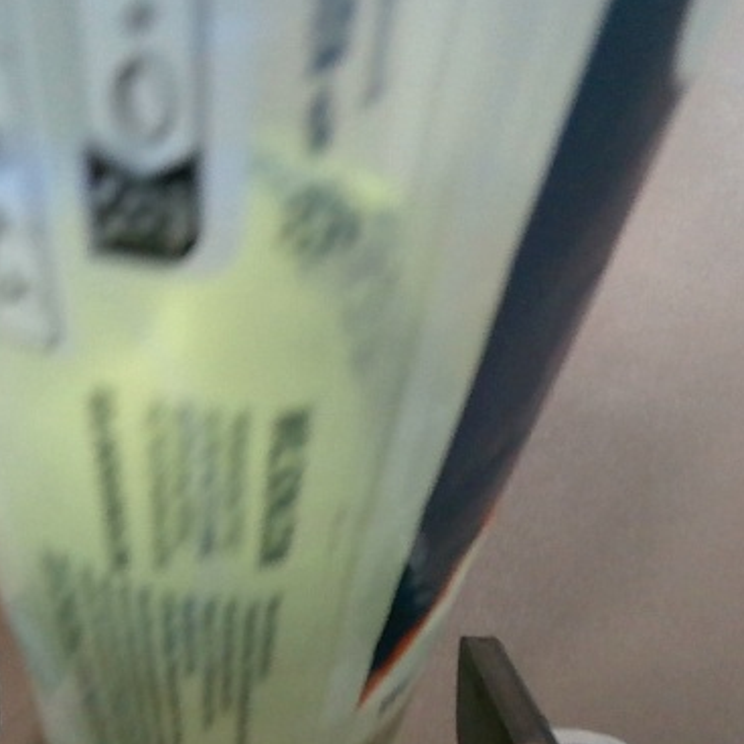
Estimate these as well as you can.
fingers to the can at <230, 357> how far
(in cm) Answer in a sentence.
Distance from the claw tips to the can at <230, 357> is estimated at 12.9 cm.
